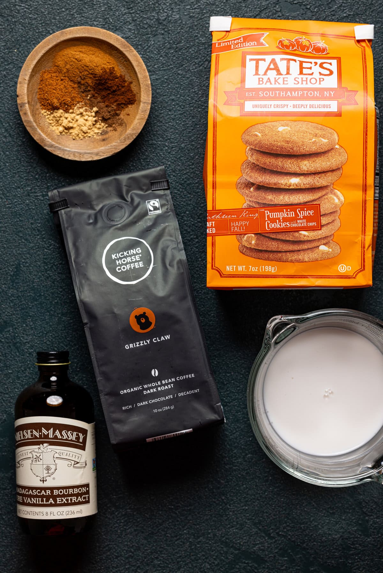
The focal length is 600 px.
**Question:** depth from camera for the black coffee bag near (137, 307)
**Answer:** 47.3 centimetres

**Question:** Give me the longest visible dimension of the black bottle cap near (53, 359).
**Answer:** 2.4 centimetres

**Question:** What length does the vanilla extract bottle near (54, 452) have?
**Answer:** 14.0 centimetres

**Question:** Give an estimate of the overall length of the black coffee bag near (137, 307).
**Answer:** 21.0 centimetres

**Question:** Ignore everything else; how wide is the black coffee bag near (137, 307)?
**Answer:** 8.8 centimetres

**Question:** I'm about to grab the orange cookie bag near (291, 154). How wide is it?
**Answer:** 12.9 centimetres

